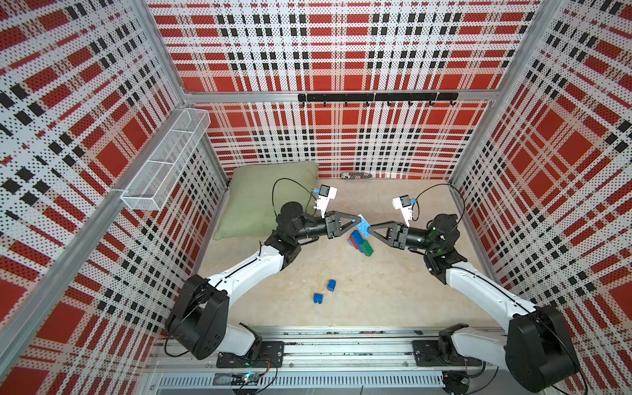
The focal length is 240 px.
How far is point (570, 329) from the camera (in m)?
0.674
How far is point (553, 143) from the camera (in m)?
0.720
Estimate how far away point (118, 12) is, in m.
0.657
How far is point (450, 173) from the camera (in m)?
1.240
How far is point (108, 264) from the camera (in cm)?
61.6
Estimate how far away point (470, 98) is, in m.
0.938
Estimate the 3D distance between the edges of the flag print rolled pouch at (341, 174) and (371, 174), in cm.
15.7
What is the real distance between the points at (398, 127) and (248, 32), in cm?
66.7
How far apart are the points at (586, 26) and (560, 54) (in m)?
0.077
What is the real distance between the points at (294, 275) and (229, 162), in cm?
65.4
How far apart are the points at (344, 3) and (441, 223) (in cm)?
69.4
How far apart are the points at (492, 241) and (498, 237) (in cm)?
4.4
